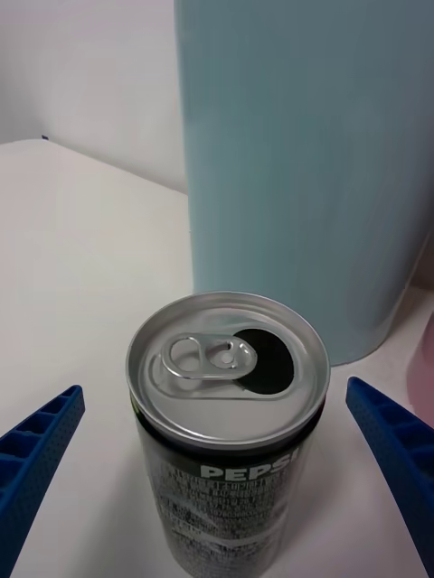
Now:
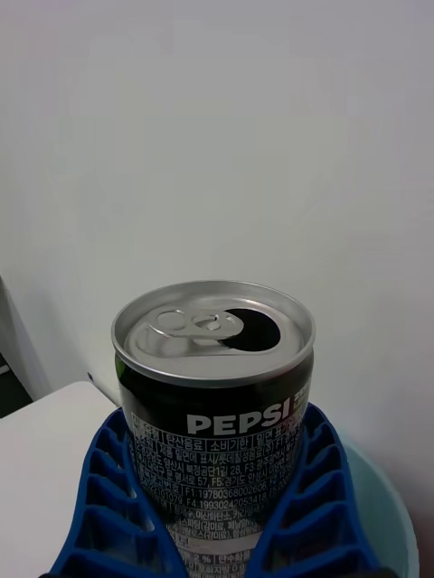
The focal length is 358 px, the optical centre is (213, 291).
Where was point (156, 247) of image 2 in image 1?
out of view
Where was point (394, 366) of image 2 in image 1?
out of view
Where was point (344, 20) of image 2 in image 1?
out of view
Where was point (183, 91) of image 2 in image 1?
out of view
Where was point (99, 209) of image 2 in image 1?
out of view
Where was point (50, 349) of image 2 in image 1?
out of view
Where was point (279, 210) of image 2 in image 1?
out of view
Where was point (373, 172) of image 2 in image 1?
out of view
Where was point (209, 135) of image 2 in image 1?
out of view
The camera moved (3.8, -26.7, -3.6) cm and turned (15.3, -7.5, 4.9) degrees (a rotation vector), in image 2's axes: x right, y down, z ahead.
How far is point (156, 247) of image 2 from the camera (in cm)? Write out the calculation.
Match in image 1: out of view, so can't triangulate
Depth ~ 36.9 cm
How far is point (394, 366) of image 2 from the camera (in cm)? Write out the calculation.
Match in image 1: out of view, so can't triangulate
Depth ~ 20.9 cm
